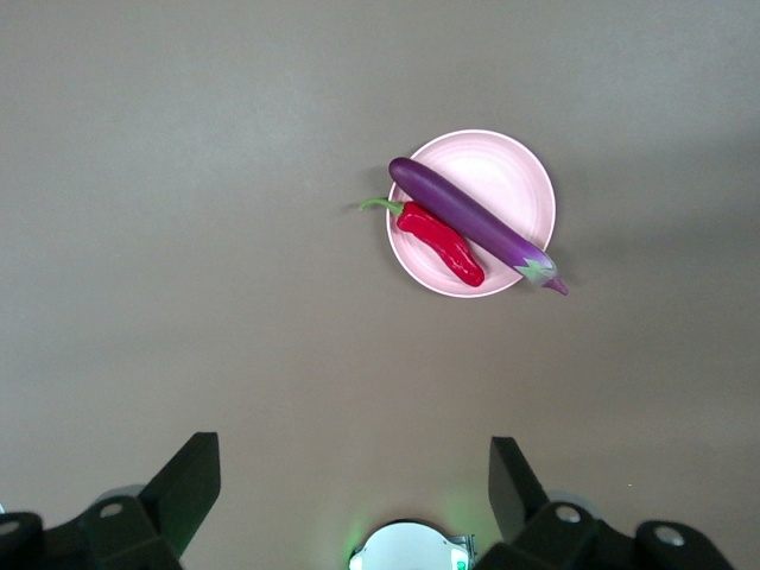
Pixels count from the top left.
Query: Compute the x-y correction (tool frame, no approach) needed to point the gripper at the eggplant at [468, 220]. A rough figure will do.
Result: 11 cm right; 11 cm up
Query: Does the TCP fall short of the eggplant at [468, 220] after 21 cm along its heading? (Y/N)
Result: Y
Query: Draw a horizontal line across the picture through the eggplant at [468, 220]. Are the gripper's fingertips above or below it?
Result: below
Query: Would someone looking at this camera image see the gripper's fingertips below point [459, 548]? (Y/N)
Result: N
